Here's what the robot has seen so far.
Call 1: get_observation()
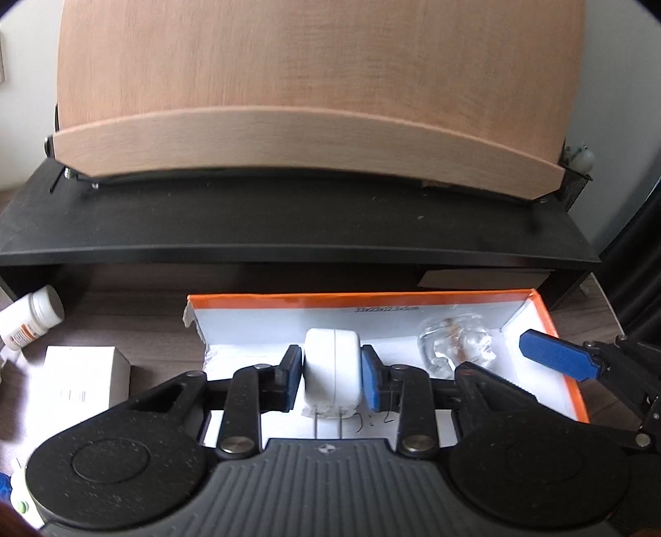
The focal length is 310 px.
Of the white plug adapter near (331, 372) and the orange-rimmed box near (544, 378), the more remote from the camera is the orange-rimmed box.
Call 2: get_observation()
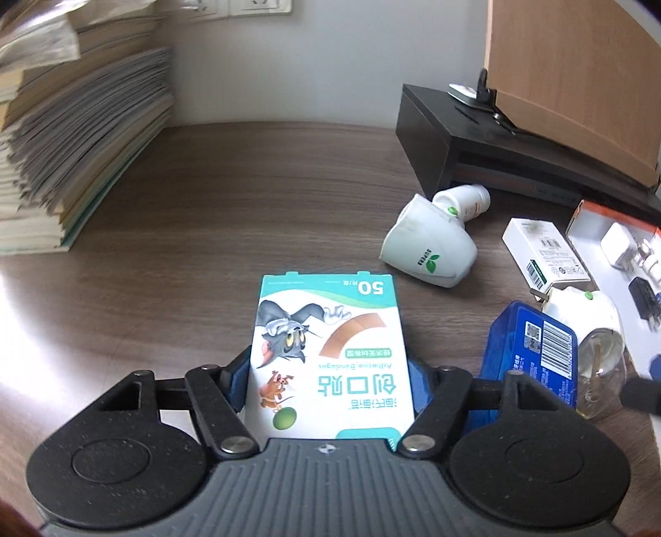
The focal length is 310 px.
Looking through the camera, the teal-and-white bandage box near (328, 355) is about 127 mm away.
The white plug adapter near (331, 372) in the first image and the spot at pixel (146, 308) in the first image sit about 145 mm from each other.
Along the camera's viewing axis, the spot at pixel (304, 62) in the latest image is 348 mm out.
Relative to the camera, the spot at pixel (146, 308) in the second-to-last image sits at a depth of 192 mm.
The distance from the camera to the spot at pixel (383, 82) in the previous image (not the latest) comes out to 156 mm.
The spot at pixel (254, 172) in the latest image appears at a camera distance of 298 mm.
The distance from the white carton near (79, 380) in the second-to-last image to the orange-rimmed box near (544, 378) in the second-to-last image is 302 mm.
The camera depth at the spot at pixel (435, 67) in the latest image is 344 mm.
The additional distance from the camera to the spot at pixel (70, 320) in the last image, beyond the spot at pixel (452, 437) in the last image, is 101 mm.
